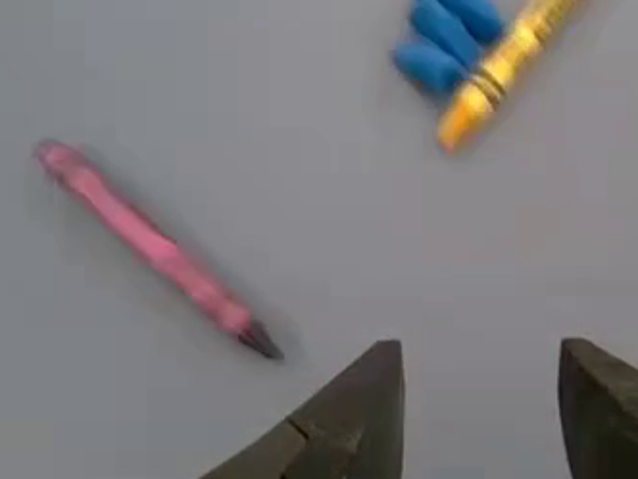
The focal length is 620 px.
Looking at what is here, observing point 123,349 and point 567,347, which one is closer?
point 567,347

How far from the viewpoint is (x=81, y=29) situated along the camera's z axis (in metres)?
0.216

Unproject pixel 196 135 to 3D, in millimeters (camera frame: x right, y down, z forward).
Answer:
(-35, -31, 197)

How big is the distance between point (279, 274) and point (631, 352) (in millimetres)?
99

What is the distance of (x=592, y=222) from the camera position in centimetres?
16.9

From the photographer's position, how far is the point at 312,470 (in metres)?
0.062

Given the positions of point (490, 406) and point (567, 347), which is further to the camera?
point (490, 406)

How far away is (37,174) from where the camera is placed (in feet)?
0.659

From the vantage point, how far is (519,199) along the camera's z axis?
6.86 inches

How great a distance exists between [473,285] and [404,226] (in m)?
0.026

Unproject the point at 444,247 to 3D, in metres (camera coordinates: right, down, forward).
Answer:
(0.036, 0.002, 0.173)

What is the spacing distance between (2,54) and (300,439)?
194mm

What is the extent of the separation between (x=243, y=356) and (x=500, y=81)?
108 millimetres

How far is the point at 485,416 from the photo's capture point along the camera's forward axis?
6.15 inches

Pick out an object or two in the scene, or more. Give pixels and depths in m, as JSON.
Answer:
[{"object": "yellow crayon", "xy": [529, 31], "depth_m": 0.186}]

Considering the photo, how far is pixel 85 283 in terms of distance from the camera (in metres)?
0.186

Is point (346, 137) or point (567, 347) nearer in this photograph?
point (567, 347)

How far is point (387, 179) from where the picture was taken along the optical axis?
0.183 m
